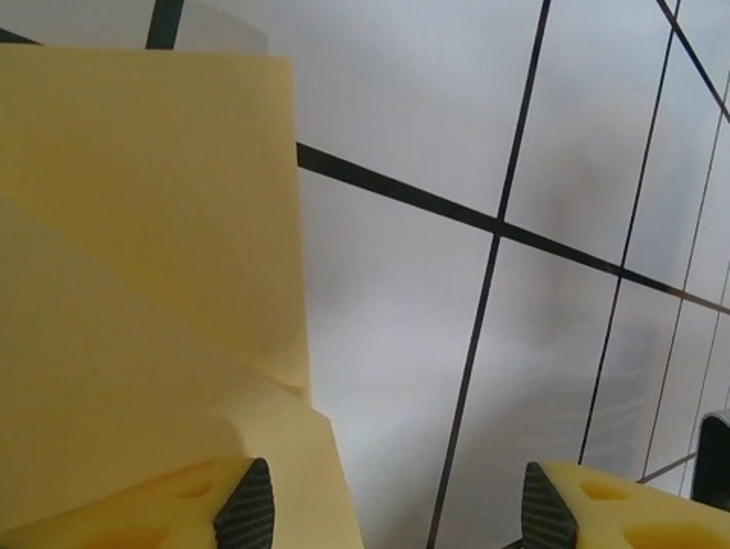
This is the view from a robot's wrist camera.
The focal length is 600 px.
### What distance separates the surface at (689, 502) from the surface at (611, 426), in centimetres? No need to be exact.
The distance is about 20 centimetres.

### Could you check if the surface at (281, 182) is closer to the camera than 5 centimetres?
no

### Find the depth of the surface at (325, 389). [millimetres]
Looks like 120 millimetres.

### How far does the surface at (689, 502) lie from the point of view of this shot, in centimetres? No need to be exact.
7 centimetres, roughly.

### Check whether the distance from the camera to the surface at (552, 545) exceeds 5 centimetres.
yes

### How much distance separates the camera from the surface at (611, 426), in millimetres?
I'd estimate 258 millimetres.

